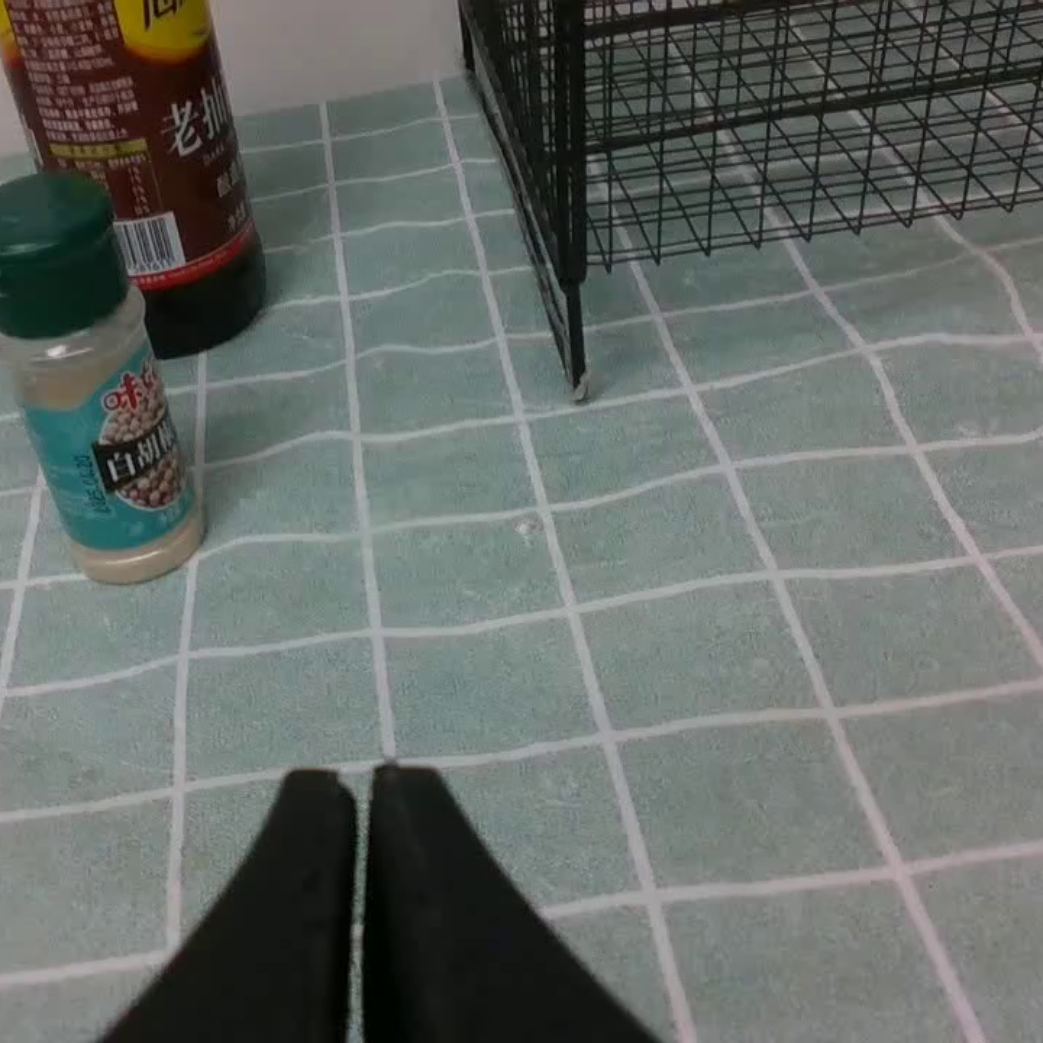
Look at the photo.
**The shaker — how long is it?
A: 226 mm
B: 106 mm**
B

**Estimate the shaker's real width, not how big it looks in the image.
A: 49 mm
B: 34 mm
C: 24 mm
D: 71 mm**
B

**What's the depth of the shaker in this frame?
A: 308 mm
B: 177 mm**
A

